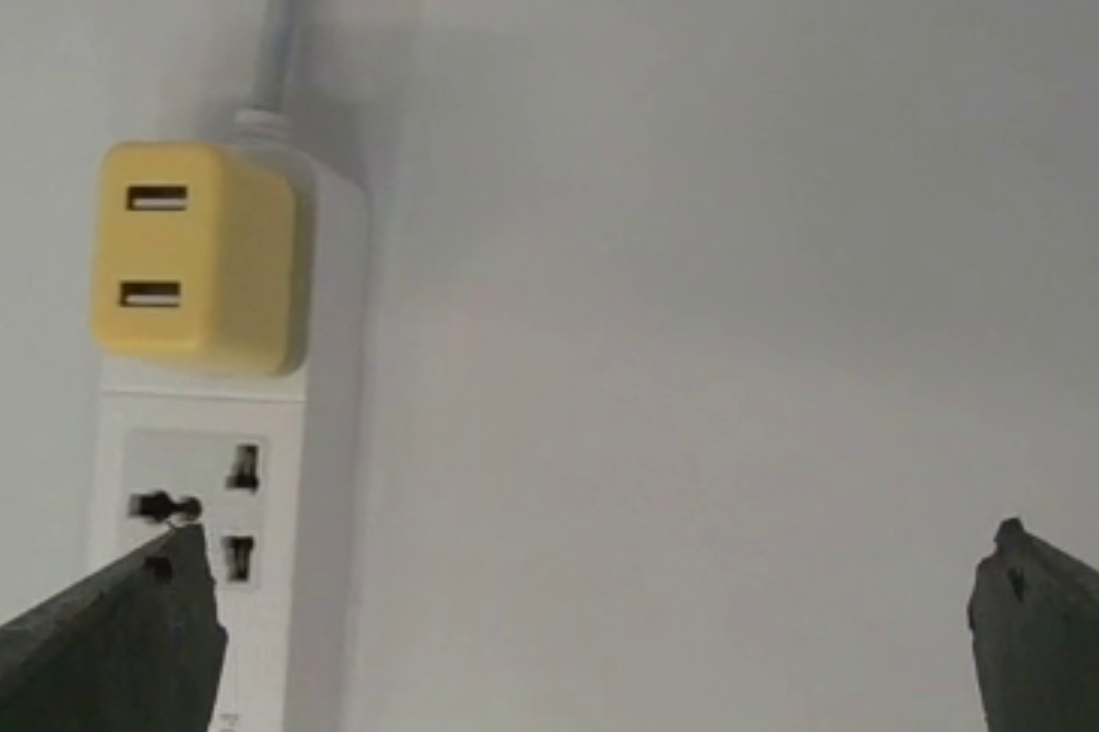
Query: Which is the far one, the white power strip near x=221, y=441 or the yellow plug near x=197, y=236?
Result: white power strip
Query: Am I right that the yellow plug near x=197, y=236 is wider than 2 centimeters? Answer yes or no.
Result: yes
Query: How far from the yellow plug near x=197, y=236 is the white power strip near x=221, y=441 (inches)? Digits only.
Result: 2.3
